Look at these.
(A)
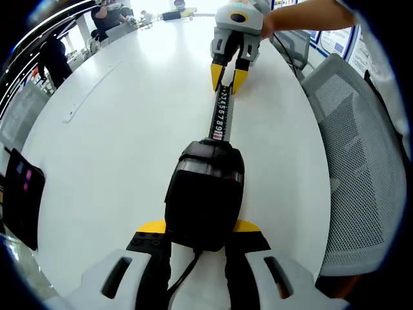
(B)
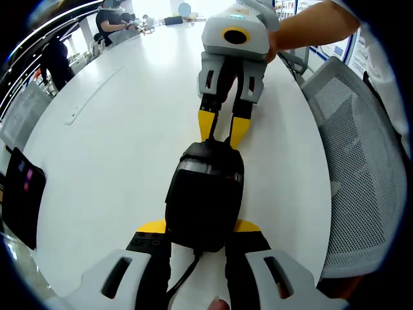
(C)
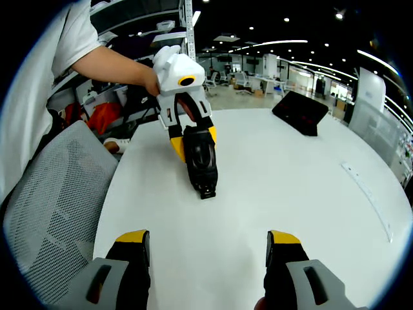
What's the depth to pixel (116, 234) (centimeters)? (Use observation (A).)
Roughly 13.2 centimeters from the viewpoint.
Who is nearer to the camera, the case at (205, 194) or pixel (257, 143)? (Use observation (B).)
It looks like the case at (205, 194) is nearer.
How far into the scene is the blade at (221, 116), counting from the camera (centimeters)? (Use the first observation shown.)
I'd say 18.9 centimeters.
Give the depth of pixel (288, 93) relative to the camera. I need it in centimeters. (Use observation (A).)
Roughly 24.0 centimeters from the viewpoint.
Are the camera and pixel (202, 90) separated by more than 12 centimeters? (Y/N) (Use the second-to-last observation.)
Y
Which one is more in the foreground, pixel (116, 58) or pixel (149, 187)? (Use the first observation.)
Pixel (149, 187) is in front.
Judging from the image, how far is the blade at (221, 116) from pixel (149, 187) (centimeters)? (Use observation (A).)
Best guess: 13.8 centimeters.
